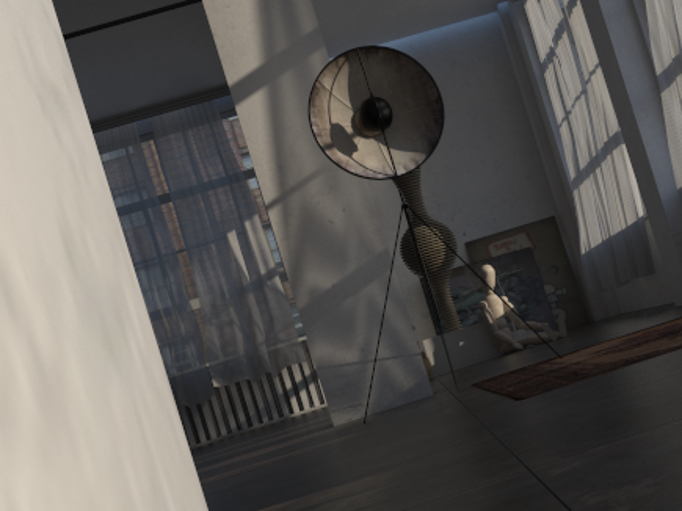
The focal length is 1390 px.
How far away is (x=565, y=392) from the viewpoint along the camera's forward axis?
4.12 metres

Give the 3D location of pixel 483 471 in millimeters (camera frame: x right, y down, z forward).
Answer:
(260, 396, 2542)

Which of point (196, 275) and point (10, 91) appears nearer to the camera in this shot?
point (10, 91)

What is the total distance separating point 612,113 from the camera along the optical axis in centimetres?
1186

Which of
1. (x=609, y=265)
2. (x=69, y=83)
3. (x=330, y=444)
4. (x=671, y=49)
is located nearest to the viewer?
(x=69, y=83)

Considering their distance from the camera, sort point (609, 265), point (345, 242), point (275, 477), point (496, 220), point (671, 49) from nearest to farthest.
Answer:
point (275, 477) → point (345, 242) → point (671, 49) → point (609, 265) → point (496, 220)

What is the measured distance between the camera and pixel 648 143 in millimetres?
10039

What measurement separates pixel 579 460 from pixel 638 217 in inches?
397

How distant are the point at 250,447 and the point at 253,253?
765 centimetres

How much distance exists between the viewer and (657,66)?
944cm

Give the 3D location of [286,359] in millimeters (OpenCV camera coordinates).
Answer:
(-600, 1172, 15899)

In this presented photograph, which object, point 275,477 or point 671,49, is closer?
point 275,477

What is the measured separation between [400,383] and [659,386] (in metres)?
4.79

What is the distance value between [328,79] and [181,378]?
920cm

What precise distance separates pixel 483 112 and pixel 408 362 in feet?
31.0

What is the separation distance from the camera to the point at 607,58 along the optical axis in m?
10.4

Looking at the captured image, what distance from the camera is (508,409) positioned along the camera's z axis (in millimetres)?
4178

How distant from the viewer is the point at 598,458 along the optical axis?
84.2 inches

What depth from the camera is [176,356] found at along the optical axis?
16.4m

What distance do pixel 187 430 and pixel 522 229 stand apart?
15.1 feet

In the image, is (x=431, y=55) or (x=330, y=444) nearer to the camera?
(x=330, y=444)

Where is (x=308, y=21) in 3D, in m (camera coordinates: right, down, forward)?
(-0.18, -1.34, 8.12)

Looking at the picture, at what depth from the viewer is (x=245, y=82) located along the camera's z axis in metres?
8.11
